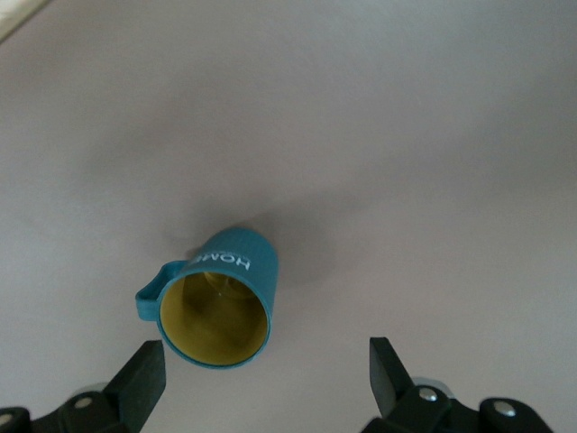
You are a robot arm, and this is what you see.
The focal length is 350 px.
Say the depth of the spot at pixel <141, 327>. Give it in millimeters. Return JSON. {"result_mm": 356}
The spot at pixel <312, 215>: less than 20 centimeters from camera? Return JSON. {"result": false}
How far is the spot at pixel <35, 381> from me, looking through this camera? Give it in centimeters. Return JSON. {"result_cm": 38.2}
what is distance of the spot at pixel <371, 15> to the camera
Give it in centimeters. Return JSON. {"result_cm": 26.6}
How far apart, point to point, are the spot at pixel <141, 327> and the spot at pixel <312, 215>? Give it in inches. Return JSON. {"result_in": 8.3}
